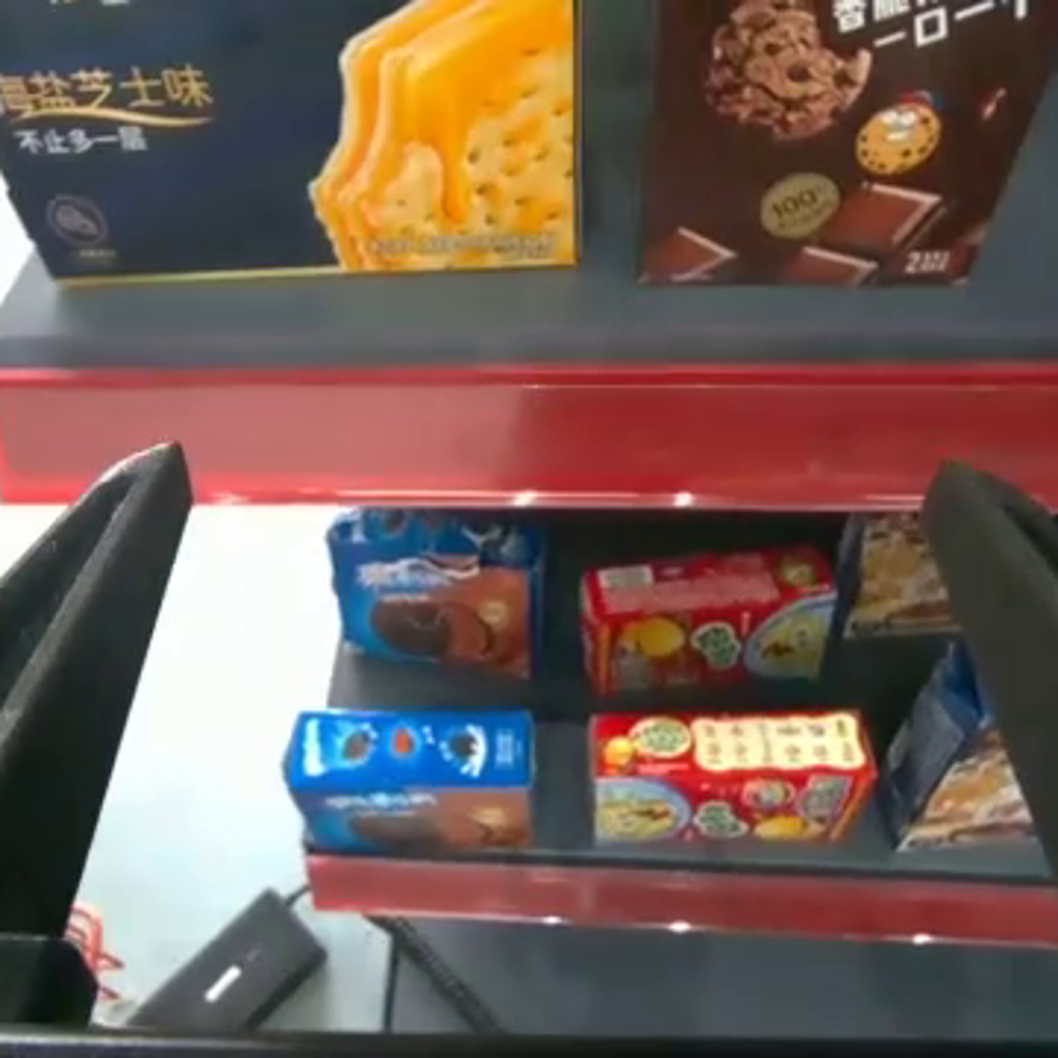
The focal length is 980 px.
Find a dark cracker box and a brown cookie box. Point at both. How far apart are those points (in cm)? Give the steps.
Dark cracker box: pixel (274, 133), depth ≈ 24.1 cm
Brown cookie box: pixel (847, 133), depth ≈ 22.0 cm
Gap across the image ≈ 13.4 cm
Depth gap = 24.1 − 22.0 = 2.1 cm
Total distance = √(gap across the image² + depth gap²) = √(13.4² + 2.1²) = 13.6 cm
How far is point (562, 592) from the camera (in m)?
0.615
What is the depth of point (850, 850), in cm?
55.7
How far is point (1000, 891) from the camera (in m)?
0.546
